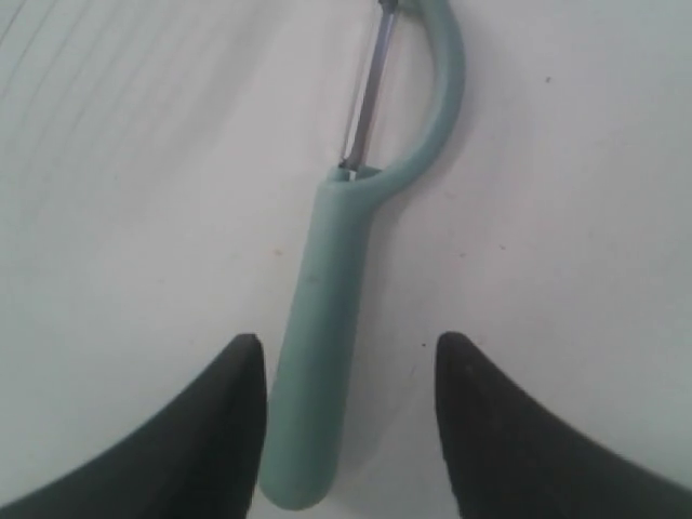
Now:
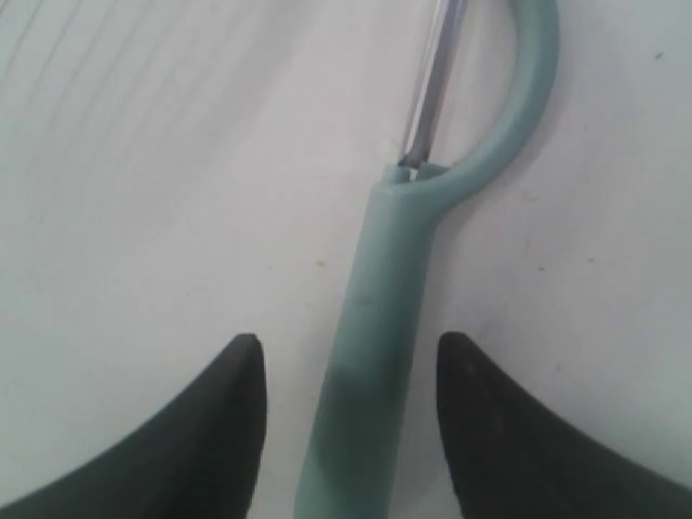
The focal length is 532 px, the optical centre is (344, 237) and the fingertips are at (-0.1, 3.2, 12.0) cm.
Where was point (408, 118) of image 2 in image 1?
[346, 128]
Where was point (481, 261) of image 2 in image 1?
[412, 249]
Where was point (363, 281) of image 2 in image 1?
[312, 266]
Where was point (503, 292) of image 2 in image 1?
[431, 276]
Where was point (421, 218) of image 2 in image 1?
[360, 211]
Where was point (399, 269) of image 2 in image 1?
[341, 254]
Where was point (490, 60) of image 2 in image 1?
[413, 80]
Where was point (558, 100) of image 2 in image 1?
[469, 112]
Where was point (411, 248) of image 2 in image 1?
[351, 236]
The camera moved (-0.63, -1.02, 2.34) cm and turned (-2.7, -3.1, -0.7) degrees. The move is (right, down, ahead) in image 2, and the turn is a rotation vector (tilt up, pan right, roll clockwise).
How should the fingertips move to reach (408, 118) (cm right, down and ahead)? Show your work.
Match in image 1: (346, 128)
Lens distortion: small
Corrected for the turn = (346, 128) rotated by (2.7, 3.1, 0.7) degrees = (377, 102)
Shift in x = 377 − 408 = -31 px
Pixels from centre = 377 − 344 = 33 px
Depth = (focal length × move right − pixels from centre × move ahead) ÷ shift = (532 × (-0.63) − 33 × 2.34) ÷ (-31) = (-335.16 − 77.22) ÷ (-31) = -412.38 ÷ (-31) = 13.3 cm
Right of the camera = (x − centre x) × depth ÷ focal length = (408 − 344) × 13.3 ÷ 532 = 1.6 cm
Down from the camera = (y − centre y) × depth ÷ focal length = (118 − 237) × 13.3 ÷ 532 = -3.0 cm
Offset = (right, down, depth) − fingertips = (1.6, -3.0, 13.3) − (-0.1, 3.2, 12.0) = (1.7, -6.2, 1.3) cm
Would closing now pinch that exact spot? no
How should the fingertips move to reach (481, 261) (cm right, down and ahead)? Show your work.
Match in image 1: (412, 249)
Lens distortion: small
Corrected for the turn = (412, 249) rotated by (2.7, 3.1, 0.7) degrees = (441, 225)
Shift in x = 441 − 481 = -40 px
Pixels from centre = 441 − 344 = 97 px
Depth = (focal length × move right − pixels from centre × move ahead) ÷ shift = (532 × (-0.63) − 97 × 2.34) ÷ (-40) = (-335.16 − 226.98) ÷ (-40) = -562.14 ÷ (-40) = 14.1 cm
Right of the camera = (x − centre x) × depth ÷ focal length = (481 − 344) × 14.1 ÷ 532 = 3.6 cm
Down from the camera = (y − centre y) × depth ÷ focal length = (261 − 237) × 14.1 ÷ 532 = 0.6 cm
Offset = (right, down, depth) − fingertips = (3.6, 0.6, 14.1) − (-0.1, 3.2, 12.0) = (3.7, -2.6, 2.1) cm
Would closing now pinch that exact spot? no
